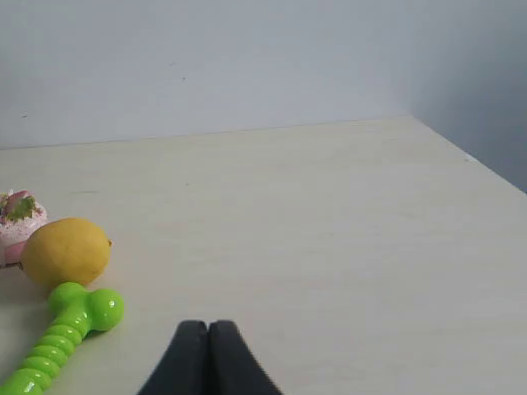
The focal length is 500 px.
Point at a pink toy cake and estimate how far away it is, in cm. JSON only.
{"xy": [1, 229], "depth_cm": 42.8}
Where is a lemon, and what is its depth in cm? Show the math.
Location: (69, 249)
Opposite edges: (21, 257), (108, 247)
Apparent size = sqrt((108 - 21)^2 + (257 - 247)^2) = 88 px
Physical size: about 6.7 cm
Distance from the camera = focal length * physical size / apparent size = 500 * 6.7 / 88 = 38.1 cm
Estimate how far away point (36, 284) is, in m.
0.42
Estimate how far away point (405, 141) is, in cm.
65.4
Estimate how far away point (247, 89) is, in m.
0.66
